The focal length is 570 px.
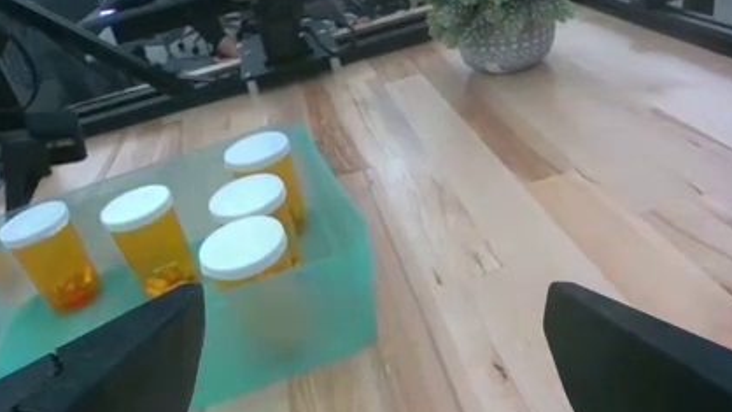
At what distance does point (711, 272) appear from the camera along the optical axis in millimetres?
296

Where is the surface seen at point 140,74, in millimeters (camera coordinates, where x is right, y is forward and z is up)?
(-282, 692, 164)

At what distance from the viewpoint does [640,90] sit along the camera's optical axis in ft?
1.596

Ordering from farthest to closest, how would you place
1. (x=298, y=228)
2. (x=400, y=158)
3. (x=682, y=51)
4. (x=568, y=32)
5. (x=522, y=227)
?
(x=568, y=32) > (x=682, y=51) > (x=400, y=158) > (x=298, y=228) > (x=522, y=227)

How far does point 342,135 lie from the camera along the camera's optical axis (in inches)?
21.12

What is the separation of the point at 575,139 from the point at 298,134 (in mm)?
210

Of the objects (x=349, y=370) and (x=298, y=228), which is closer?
(x=349, y=370)

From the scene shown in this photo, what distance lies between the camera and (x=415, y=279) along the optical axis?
33.7 cm

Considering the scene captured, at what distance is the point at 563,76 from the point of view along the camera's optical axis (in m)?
0.541

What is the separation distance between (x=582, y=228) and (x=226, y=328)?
21.7 cm

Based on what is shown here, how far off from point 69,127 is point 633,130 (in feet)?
1.468

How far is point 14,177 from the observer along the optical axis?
423mm

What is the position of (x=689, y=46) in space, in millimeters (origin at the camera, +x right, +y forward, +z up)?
(295, 541, 146)

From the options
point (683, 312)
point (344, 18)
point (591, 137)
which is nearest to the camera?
point (683, 312)

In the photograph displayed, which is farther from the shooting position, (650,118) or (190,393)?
(650,118)

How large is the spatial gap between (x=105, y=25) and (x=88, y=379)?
4.007 ft

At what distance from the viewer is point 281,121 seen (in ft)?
1.974

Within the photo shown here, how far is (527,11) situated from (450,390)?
0.370 meters

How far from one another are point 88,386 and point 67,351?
1.2 cm

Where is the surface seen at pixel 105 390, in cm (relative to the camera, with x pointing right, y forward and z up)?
(-3.1, 6.6, -2.2)

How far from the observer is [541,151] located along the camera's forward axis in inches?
17.07

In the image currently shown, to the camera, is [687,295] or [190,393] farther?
[687,295]

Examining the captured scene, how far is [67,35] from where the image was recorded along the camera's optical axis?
0.654 m
